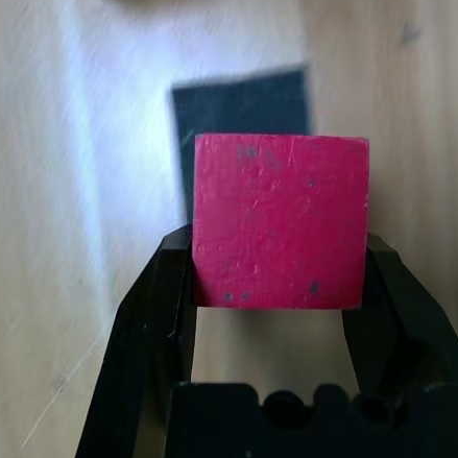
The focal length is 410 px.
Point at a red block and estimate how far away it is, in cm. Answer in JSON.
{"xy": [281, 222], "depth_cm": 10.0}
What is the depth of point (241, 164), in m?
0.10
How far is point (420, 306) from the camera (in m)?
0.09
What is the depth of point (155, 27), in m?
0.16
